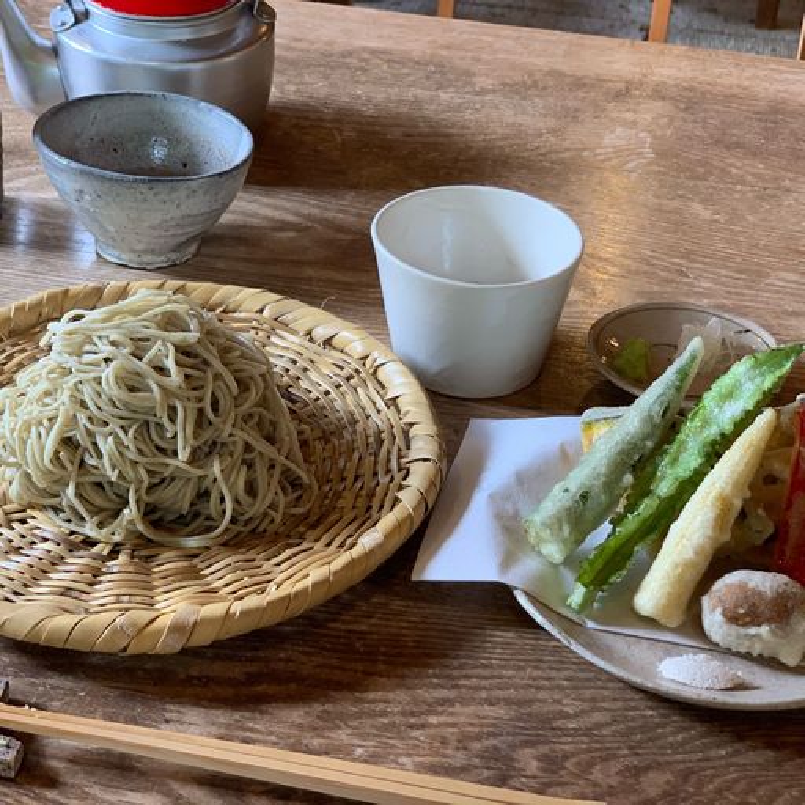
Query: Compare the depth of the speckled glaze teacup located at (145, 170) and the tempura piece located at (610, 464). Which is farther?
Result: the speckled glaze teacup
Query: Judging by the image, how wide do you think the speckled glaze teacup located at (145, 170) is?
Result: About 96 millimetres.
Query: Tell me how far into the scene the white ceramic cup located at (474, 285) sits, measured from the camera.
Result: Roughly 732 millimetres.
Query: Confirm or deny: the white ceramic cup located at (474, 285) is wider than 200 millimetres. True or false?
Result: False
